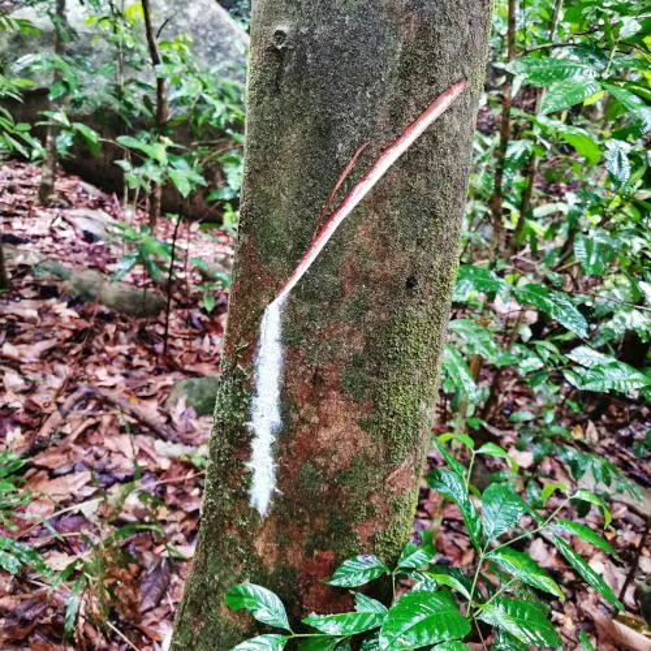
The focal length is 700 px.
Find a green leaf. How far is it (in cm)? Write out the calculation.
Location: (550, 70)
Endpoints: (507, 68), (594, 72)
Apparent size = sqrt((594 - 507)^2 + (72 - 68)^2) = 87 px
Actual size ≈ 13.1 cm
Depth = focal length * actual size / apparent size = 700 * 13.1 / 87 = 105.4 cm
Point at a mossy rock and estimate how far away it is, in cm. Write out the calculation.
Location: (197, 393)
Endpoints: (167, 399), (218, 389)
Apparent size = sqrt((218 - 167)^2 + (399 - 389)^2) = 52 px
Actual size ≈ 14.9 cm
Depth = focal length * actual size / apparent size = 700 * 14.9 / 52 = 200.6 cm
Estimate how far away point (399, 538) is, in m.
0.98
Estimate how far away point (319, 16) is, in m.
0.87
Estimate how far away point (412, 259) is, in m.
0.91
